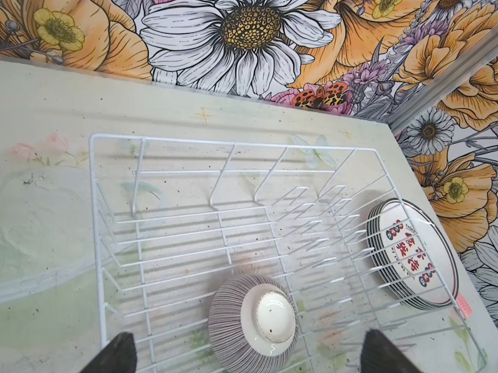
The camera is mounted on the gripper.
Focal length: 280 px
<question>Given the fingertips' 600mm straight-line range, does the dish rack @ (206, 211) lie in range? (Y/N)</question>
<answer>Y</answer>
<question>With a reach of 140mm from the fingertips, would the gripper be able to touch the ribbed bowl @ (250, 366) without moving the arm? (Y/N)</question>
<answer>N</answer>
